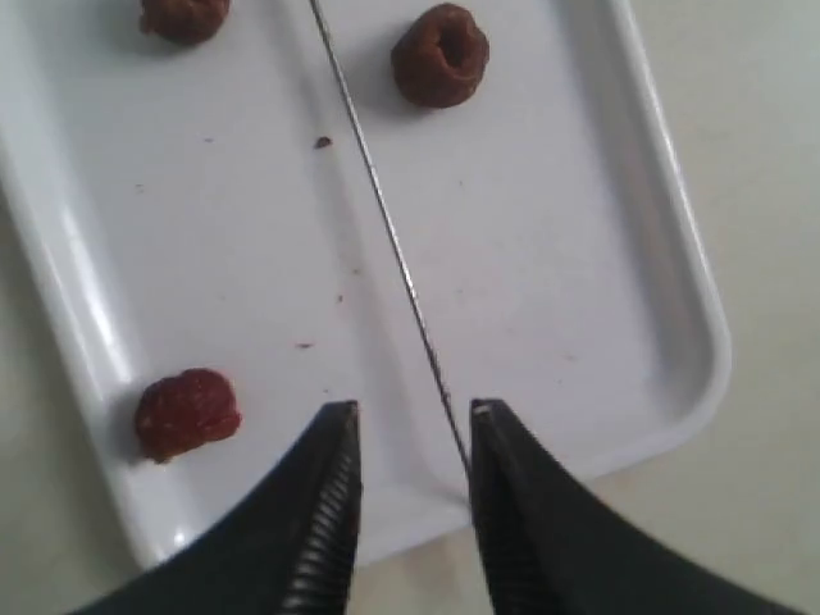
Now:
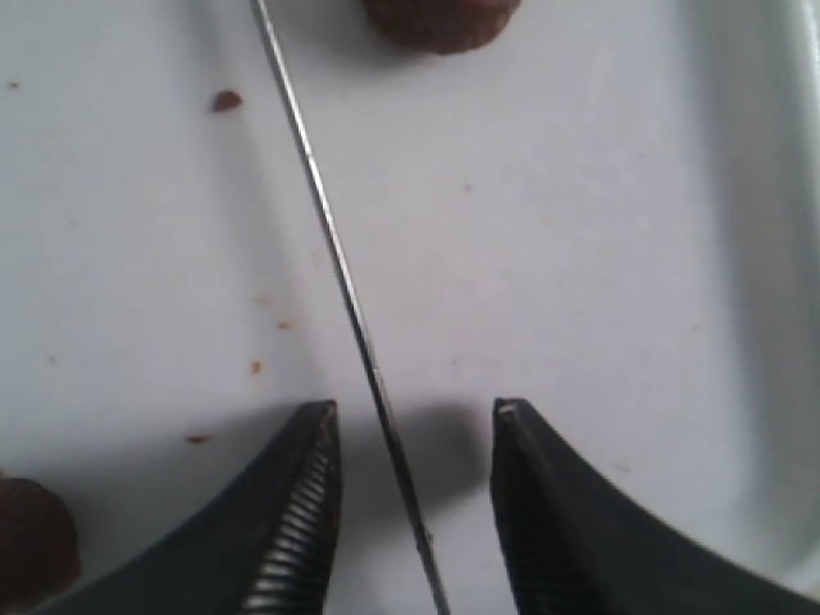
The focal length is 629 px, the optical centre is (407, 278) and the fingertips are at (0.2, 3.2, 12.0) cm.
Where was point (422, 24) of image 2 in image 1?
[428, 93]
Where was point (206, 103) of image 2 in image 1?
[310, 143]
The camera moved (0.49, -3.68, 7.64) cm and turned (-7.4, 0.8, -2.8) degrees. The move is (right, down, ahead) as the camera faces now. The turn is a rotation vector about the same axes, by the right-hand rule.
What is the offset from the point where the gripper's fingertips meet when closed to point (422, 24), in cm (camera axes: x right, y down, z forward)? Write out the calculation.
Match in image 1: (428, 93)
Lens distortion: small
With the camera's turn undone = (428, 93) rotated by (7.4, -0.8, 2.8) degrees = (431, 2)
Shift in y = 2 - 24 = -22 px
Pixels from centre = 2 - 278 = -276 px
Depth = (focal length * move down - pixels from centre * move ahead) / shift = (629 * (-3.68) - (-276) * 7.64) / (-22) = (-2314.72 - (-2108.64)) / (-22) = -206.08 / (-22) = 9.4 cm
Right of the camera = (x - centre x) * depth / focal length = (422 - 407) * 9.4 / 629 = 0.2 cm
Down from the camera = (y - centre y) * depth / focal length = (24 - 278) * 9.4 / 629 = -3.8 cm
From the fingertips = (right, down, depth) - fingertips = (0.2, -3.8, 9.4) - (0.2, 3.2, 12.0) = (0.0, -7.0, -2.6) cm
If I closed now, would that point be between the fingertips? no
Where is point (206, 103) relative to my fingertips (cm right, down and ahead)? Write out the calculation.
Match in image 1: (310, 143)
Lens distortion: small
With the camera's turn undone = (310, 143) rotated by (7.4, -0.8, 2.8) degrees = (306, 50)
Shift in x = 306 - 206 = 100 px
Pixels from centre = 306 - 407 = -101 px
Depth = (focal length * move right - pixels from centre * move ahead) / shift = (629 * 0.49 - (-101) * 7.64) / 100 = (308.21 - (-771.64)) / 100 = 1079.85 / 100 = 10.8 cm
Right of the camera = (x - centre x) * depth / focal length = (206 - 407) * 10.8 / 629 = -3.5 cm
Down from the camera = (y - centre y) * depth / focal length = (103 - 278) * 10.8 / 629 = -3.0 cm
From the fingertips = (right, down, depth) - fingertips = (-3.5, -3.0, 10.8) - (0.2, 3.2, 12.0) = (-3.7, -6.2, -1.2) cm
If I closed now, would that point be between the fingertips? no
